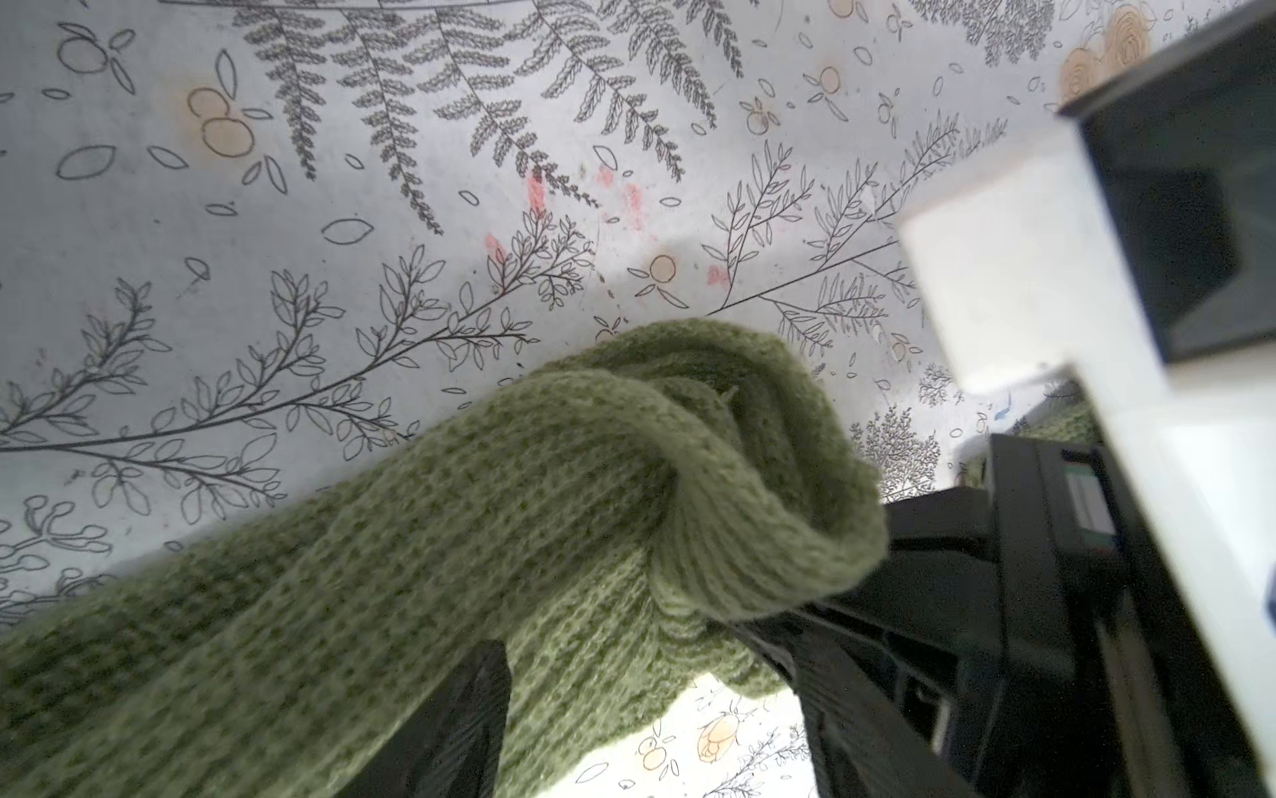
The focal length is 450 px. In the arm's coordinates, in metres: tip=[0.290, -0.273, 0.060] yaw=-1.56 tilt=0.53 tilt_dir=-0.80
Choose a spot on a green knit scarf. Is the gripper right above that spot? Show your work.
Green knit scarf: at (179, 669)
Going straight down, the gripper lands at: (593, 569)
Gap right in the image ≈ -0.095 m
Gap up in the image ≈ -0.007 m
Image right, in the arm's axes = (cos(yaw), sin(yaw)) = (cos(-1.56), sin(-1.56)) = (0.011, -1.000)
Image up, in the arm's axes = (-sin(yaw), cos(yaw)) = (1.000, 0.011)
Move = gap right × image right + gap up × image up = -0.095 × (0.011, -1.000) + (-0.007) × (1.000, 0.011) = (-0.008, 0.095) m
Target = tip + move = (0.290, -0.273) + (-0.008, 0.095) = (0.282, -0.178) m
Distance to move = √((-0.008)² + 0.095²) = 0.095 m
Lined up (within 0.02 m)? 0.095 ≥ 0.02, so no
